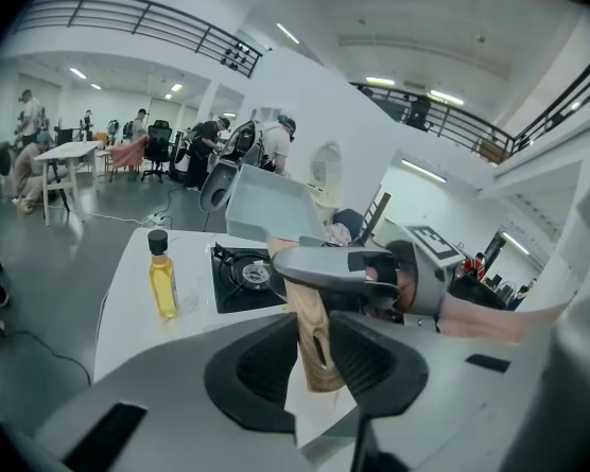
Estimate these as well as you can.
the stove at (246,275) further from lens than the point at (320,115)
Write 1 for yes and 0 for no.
0
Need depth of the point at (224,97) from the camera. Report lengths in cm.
Estimated at 331.5 centimetres.
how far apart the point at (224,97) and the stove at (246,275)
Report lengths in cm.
I get 511.0 centimetres.
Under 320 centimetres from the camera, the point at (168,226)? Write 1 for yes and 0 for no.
1
